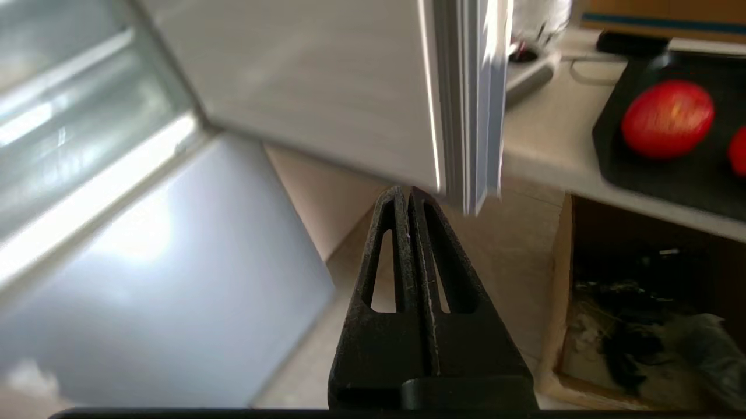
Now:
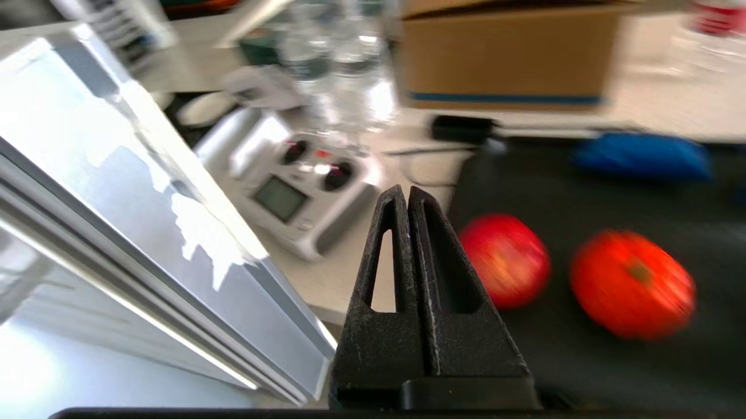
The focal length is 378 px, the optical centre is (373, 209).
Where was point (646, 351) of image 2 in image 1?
out of view
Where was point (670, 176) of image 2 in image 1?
out of view
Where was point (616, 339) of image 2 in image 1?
out of view
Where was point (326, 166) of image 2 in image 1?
[518, 48]
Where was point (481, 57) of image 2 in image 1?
out of view
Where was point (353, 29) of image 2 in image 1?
out of view
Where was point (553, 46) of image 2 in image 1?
out of view
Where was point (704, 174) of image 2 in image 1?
out of view
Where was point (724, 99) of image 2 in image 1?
out of view
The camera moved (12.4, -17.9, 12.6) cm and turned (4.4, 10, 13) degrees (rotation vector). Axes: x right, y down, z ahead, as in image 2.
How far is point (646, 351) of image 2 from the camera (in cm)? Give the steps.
In image 1: out of view, so can't triangulate
Estimated depth ≈ 30.9 cm
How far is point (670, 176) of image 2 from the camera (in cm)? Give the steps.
In image 1: out of view, so can't triangulate
Estimated depth ≈ 39.1 cm
